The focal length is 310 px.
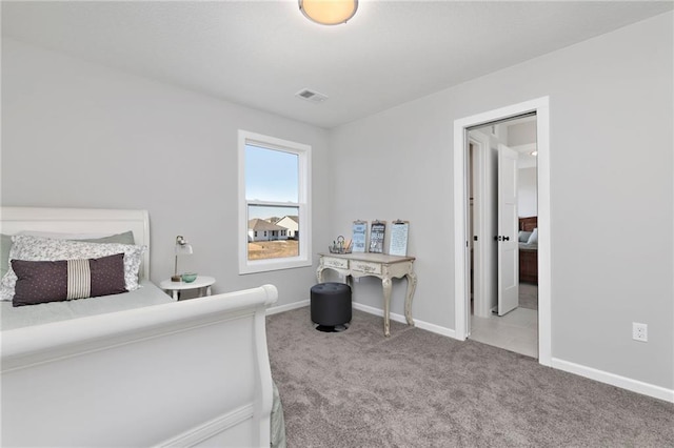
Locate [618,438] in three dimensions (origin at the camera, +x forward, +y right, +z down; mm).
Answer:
(1595, 1454, 1106)

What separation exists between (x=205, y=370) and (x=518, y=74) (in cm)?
302

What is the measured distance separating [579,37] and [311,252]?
10.8ft

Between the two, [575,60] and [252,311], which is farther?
[575,60]

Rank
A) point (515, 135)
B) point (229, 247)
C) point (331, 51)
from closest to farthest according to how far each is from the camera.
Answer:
point (331, 51), point (229, 247), point (515, 135)

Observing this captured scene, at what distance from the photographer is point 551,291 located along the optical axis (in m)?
2.39

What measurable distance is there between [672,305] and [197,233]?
3730 mm

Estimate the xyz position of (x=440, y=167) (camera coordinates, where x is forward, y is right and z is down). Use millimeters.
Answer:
(3080, 1034, -562)

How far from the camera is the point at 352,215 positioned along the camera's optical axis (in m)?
4.02

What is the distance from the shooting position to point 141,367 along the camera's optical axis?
97 centimetres

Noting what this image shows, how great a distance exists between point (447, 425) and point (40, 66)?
369 cm

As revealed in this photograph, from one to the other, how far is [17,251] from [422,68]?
322 cm

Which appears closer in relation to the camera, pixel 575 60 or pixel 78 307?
pixel 78 307

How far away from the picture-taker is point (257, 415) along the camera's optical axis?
1.22 m

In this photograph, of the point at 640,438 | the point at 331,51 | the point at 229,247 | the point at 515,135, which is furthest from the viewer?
the point at 515,135

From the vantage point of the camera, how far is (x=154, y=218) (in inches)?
112

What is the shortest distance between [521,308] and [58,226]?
15.9ft

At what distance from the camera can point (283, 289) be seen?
3.82 metres

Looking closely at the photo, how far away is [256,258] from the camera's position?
3740mm

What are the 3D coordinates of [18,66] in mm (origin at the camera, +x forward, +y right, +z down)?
(2234, -2304, -1139)

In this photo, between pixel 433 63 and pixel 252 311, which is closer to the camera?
pixel 252 311

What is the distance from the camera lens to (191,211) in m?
3.09

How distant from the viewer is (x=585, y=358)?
2.24m
